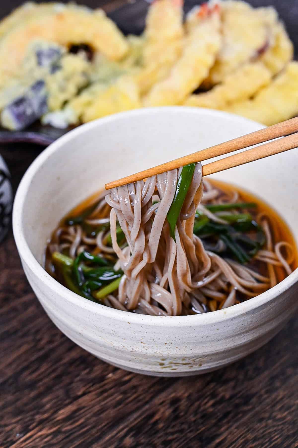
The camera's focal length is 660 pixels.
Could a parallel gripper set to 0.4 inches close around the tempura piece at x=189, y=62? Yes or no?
no
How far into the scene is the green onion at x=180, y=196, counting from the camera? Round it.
about 13 inches
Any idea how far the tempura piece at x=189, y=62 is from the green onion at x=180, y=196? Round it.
about 9 inches
